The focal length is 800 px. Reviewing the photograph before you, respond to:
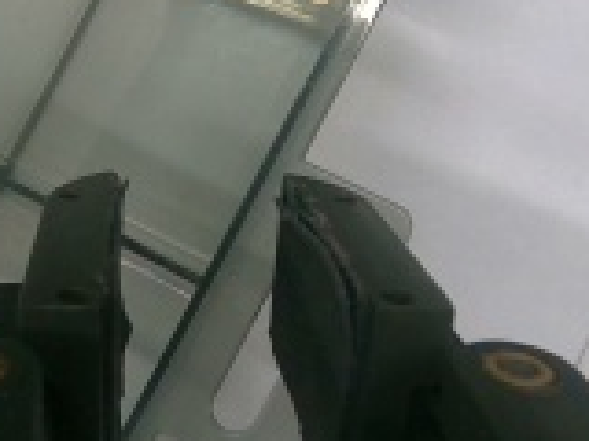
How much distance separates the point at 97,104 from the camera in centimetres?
14.5

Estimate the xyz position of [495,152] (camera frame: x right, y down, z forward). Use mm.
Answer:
(33, -12, 146)

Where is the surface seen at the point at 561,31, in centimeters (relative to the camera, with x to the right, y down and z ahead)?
(4.4, -3.2, 14.9)

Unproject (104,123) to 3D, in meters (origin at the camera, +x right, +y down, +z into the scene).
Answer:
(-0.035, -0.018, 0.145)

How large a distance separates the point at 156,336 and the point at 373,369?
0.239 feet

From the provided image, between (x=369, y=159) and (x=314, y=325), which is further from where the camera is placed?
(x=369, y=159)

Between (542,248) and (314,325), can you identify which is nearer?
(314,325)

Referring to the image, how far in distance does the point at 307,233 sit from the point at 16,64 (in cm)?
6.8

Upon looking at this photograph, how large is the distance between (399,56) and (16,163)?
0.236ft

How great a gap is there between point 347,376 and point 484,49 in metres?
0.089

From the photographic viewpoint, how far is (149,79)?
5.74 inches

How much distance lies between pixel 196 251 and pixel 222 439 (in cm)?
4.4

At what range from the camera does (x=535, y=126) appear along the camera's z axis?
0.147 m

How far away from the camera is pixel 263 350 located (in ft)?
0.463

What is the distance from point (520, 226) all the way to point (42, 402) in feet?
0.328

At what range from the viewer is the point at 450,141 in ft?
0.480

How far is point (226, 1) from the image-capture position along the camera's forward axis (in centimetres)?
14.8

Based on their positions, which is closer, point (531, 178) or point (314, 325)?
point (314, 325)

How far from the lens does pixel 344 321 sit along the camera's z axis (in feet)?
0.254

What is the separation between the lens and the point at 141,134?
14.5cm

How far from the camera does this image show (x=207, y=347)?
0.104 metres
